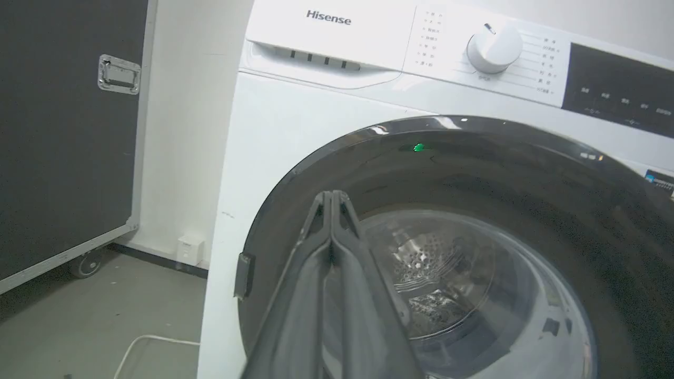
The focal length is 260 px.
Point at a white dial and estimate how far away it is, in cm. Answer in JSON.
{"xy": [494, 48], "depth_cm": 28.5}
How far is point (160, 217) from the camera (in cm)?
102.1
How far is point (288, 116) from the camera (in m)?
0.33
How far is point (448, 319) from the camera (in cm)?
41.8
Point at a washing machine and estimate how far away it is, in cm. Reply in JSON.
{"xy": [274, 131], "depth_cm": 33.7}
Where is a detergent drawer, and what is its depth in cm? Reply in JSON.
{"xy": [320, 58], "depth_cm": 32.2}
